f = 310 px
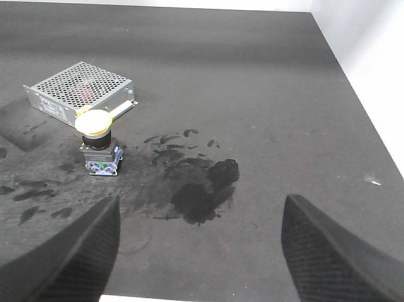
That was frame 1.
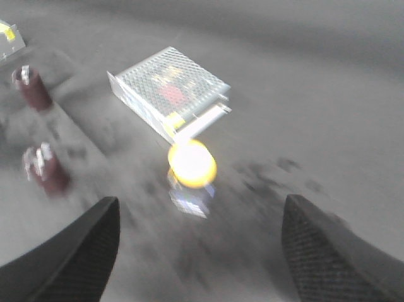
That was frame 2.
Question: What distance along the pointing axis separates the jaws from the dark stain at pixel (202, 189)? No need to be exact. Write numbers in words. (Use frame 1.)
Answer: Twenty-two centimetres.

